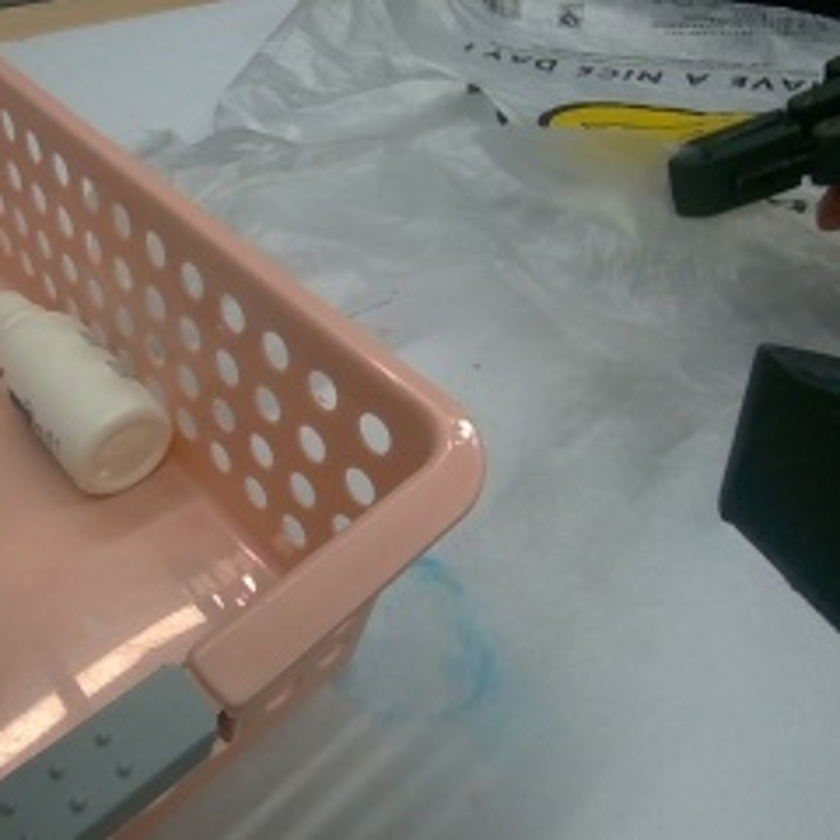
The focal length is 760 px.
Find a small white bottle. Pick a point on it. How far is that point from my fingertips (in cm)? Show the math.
Where the fingertips would meet: pixel (346, 387), depth ≈ 10.8 cm
Small white bottle: pixel (96, 418), depth ≈ 19.4 cm
Forward = object depth - fingertip depth = 19.4 - 10.8 = 8.6 cm
Right of the fingertips ≈ -6.0 cm
Down from the fingertips ≈ 0.4 cm
Straight-line distance = sqrt(forward^2 + right^2 + down^2) = sqrt(8.6^2 + (-6.0)^2 + 0.4^2) = 10.5 cm
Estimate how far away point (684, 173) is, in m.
0.264
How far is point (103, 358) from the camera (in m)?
0.209
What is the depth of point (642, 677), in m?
0.195
